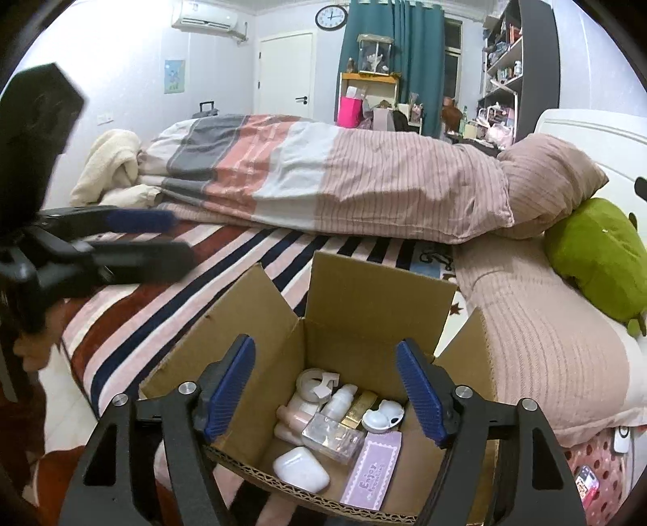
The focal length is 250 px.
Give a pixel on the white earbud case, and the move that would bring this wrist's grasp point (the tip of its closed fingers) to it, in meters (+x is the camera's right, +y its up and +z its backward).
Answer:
[301,469], offset (-0.021, -0.146, -0.053)

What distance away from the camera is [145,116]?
1.573 meters

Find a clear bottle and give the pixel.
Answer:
(333,437)

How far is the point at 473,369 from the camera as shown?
13.4 centimetres

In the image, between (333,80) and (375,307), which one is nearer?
(375,307)

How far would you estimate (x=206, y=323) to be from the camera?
0.157 m

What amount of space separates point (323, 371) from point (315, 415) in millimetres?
66

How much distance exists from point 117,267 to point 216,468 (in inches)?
9.70

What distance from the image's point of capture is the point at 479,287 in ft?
1.275

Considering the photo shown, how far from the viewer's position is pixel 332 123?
264.7cm

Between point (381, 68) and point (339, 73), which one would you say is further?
point (339, 73)

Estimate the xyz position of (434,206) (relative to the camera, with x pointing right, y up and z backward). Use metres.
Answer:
(0.226, 0.140, -0.453)

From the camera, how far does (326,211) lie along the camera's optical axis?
1.753 feet

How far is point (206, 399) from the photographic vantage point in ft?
0.223

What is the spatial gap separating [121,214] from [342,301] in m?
0.200

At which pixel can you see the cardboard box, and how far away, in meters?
(376, 312), 0.216 meters

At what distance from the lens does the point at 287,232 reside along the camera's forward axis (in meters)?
0.615

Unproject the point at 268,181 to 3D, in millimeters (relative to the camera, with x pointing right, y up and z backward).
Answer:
(-135, 236, -582)

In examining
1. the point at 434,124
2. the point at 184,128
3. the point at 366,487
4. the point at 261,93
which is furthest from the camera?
the point at 261,93

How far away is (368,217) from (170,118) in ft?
8.616

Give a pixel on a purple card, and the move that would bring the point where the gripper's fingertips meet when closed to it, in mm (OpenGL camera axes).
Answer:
(374, 474), offset (47, -146, -44)

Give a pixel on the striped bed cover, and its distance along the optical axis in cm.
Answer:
[170,308], 37.2 cm
